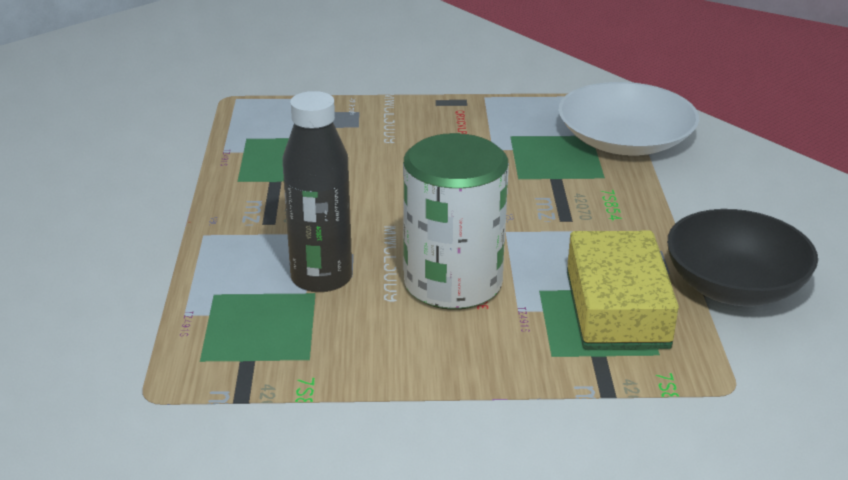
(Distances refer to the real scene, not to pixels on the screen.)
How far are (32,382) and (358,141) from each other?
39.3cm

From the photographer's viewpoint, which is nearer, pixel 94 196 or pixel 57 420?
pixel 57 420

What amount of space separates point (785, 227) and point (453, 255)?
0.865 feet

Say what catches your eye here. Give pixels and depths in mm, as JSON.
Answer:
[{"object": "can", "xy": [454, 220], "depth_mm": 799}, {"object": "bowl", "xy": [741, 256], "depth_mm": 896}]

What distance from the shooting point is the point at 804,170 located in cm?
102.1

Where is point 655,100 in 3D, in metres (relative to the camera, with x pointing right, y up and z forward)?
(0.217, 0.131, 1.091)

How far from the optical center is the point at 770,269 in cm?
88.2

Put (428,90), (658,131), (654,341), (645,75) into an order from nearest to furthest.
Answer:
1. (654,341)
2. (658,131)
3. (428,90)
4. (645,75)

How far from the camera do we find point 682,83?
3066 mm

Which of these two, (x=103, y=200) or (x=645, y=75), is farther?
(x=645, y=75)

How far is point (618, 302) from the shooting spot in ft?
2.596

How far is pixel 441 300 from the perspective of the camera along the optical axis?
83.8 cm

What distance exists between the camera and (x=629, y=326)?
79.6 cm

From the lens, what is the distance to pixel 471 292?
836mm

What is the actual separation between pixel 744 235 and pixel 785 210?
8.5 centimetres

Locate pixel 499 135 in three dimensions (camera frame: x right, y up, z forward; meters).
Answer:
(0.069, 0.096, 1.070)

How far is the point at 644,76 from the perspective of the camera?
310.0 cm

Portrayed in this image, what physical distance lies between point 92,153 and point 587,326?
495 mm
